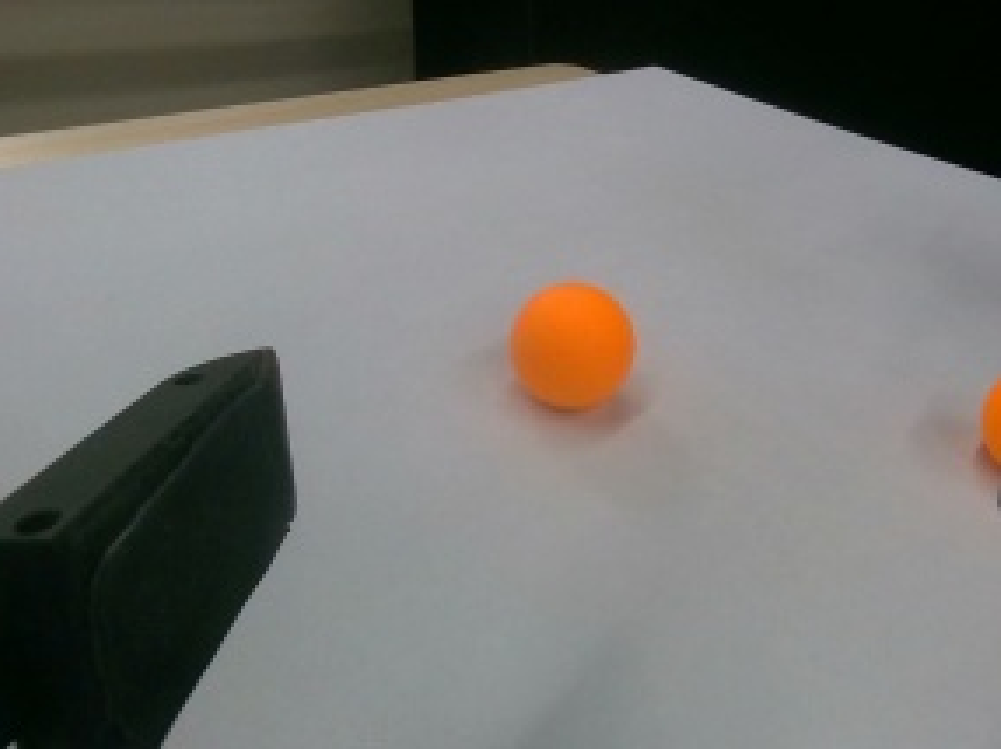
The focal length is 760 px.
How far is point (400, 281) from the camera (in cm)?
30.1
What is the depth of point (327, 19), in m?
1.64
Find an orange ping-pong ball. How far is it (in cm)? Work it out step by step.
Position in the image: (572, 337)
Edge pixels: (512, 346), (635, 346)
Size in pixels = 635 - 512 = 123 px
Actual size ~ 3.8 cm
Depth = focal length * actual size / size in pixels = 760 * 3.8 / 123 = 23.5 cm
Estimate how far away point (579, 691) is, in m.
0.17
